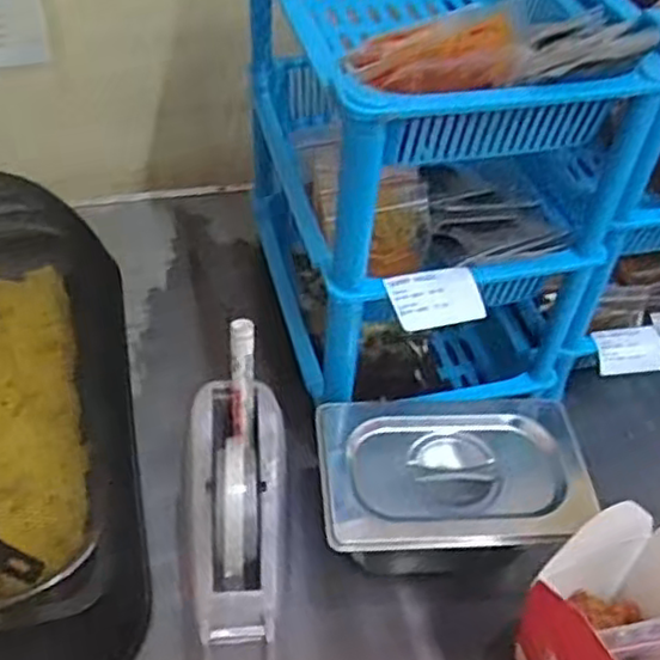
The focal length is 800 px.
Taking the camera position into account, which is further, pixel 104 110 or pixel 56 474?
pixel 104 110

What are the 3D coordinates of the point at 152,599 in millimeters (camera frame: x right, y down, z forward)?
(-124, 188, 560)

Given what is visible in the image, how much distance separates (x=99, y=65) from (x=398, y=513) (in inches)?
20.41

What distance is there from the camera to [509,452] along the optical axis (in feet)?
1.772

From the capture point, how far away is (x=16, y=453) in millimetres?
600

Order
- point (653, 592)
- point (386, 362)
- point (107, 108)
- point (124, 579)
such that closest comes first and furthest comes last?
point (653, 592) < point (124, 579) < point (386, 362) < point (107, 108)

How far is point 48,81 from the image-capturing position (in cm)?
76.9

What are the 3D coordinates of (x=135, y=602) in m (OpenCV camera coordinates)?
(-0.134, 0.188, 0.555)

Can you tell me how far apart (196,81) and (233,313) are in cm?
24.7

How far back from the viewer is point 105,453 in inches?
24.27

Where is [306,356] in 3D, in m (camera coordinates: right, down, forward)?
(-0.019, 0.022, 0.669)

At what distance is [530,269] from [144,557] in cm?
34.6

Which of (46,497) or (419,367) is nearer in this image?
(46,497)

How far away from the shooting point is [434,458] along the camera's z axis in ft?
1.762

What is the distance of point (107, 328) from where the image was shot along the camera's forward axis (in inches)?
27.65

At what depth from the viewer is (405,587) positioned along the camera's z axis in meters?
0.562

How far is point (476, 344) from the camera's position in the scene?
0.730 meters

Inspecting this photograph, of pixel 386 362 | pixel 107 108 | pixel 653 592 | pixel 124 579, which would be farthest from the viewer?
pixel 107 108

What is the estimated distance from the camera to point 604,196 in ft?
1.677

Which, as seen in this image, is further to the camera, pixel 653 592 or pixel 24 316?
pixel 24 316

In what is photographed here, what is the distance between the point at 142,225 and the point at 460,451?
1.432 ft

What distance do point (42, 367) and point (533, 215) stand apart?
1.319 feet

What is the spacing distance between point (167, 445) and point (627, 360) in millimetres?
373
